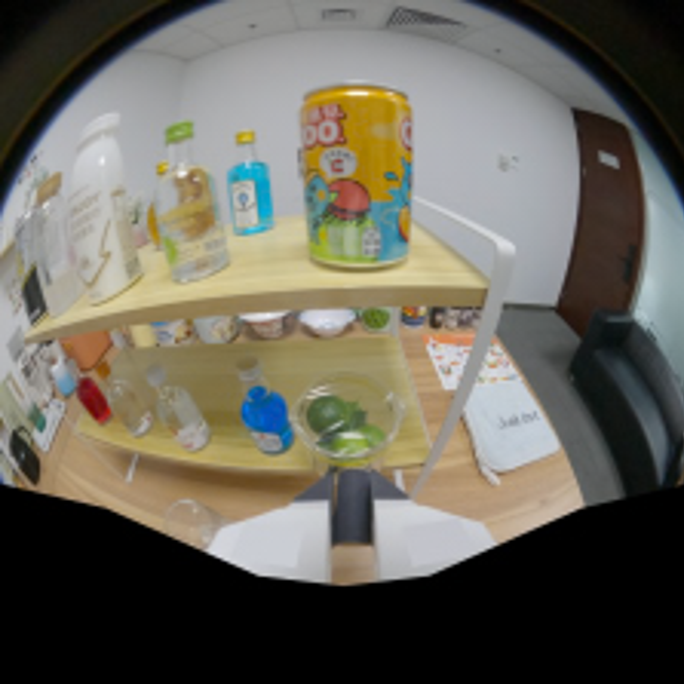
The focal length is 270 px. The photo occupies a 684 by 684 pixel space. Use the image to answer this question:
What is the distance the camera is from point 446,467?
364 mm

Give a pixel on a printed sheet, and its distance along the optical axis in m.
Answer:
[458, 360], 0.566 m

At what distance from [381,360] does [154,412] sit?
0.296m

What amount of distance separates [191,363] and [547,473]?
604mm

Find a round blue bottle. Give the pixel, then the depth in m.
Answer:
[265, 415], 0.200 m

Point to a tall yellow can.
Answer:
(357, 173)

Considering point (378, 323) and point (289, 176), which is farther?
point (289, 176)

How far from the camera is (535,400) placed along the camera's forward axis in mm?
440

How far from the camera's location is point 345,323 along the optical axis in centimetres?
64.4

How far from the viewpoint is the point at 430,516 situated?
2.89 inches

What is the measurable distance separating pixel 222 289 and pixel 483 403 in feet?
1.546

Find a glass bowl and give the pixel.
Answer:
(342, 421)

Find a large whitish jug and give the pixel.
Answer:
(99, 210)

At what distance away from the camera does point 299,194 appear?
166.9cm

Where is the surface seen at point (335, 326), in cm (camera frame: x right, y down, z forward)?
(-1.4, -3.6, 62.6)

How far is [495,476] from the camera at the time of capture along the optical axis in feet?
1.060

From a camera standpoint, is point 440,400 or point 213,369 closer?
point 213,369

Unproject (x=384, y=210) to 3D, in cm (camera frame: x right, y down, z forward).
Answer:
(1.9, -5.9, 10.8)

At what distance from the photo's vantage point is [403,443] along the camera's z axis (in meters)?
0.237

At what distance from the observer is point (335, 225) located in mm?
113

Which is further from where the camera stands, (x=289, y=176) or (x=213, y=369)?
(x=289, y=176)

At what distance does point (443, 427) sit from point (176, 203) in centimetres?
22.1
